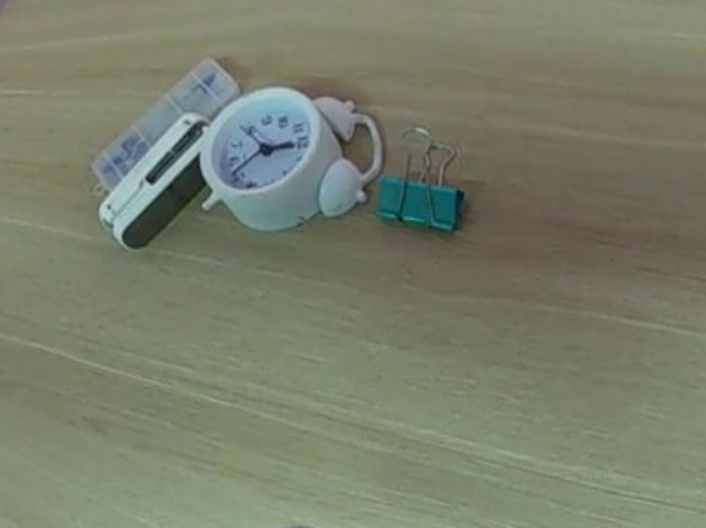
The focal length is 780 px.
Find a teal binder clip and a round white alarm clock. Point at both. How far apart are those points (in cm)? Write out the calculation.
Teal binder clip: at (415, 197), depth ≈ 45.5 cm
Round white alarm clock: at (272, 162), depth ≈ 49.6 cm
Gap in the image plane ≈ 8.8 cm
Depth gap = 49.6 − 45.5 = 4.1 cm
Straight-line distance = √(gap in the image plane² + depth gap²) = √(8.8² + 4.1²) = 9.7 cm
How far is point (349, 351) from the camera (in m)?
0.448
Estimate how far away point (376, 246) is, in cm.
47.0
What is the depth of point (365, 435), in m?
0.420
